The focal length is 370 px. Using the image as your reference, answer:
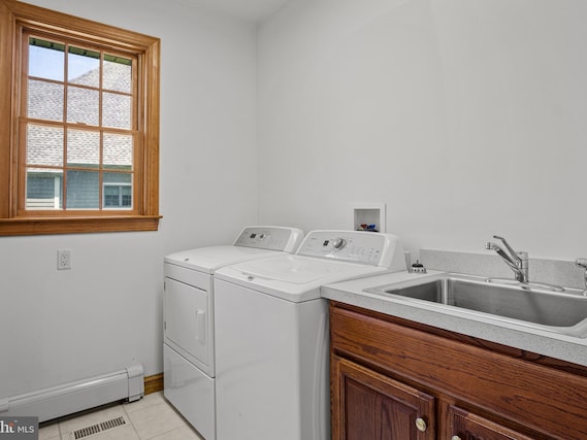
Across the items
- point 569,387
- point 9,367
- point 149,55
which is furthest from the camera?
point 149,55

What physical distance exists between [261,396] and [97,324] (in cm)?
137

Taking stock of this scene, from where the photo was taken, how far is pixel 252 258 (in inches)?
83.2

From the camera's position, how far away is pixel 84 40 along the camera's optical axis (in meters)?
2.36

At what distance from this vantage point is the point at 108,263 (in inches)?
94.0

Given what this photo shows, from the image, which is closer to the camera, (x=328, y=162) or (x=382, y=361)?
(x=382, y=361)

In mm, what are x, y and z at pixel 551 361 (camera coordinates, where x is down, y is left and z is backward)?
(320, -584, -841)

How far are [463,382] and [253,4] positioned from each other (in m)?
2.73

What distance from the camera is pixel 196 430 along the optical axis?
2.06 metres

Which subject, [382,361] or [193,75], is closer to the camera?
[382,361]

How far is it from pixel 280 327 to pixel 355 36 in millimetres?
1711

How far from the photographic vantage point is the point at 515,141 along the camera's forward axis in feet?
4.90

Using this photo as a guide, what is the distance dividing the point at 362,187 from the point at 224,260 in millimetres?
885

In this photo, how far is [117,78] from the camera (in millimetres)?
2533

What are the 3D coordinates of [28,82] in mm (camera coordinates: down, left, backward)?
(-809, 1565, -2220)

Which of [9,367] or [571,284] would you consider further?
[9,367]

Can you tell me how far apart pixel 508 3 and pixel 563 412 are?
1501 millimetres

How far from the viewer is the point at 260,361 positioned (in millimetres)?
1529

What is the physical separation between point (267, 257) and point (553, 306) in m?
1.36

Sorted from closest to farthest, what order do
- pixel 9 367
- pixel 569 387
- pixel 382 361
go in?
pixel 569 387 → pixel 382 361 → pixel 9 367

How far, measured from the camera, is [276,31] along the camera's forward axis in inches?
110

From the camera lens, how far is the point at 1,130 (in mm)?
2051

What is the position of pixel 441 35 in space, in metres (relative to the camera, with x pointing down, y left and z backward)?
(-0.87, -0.69, -1.74)
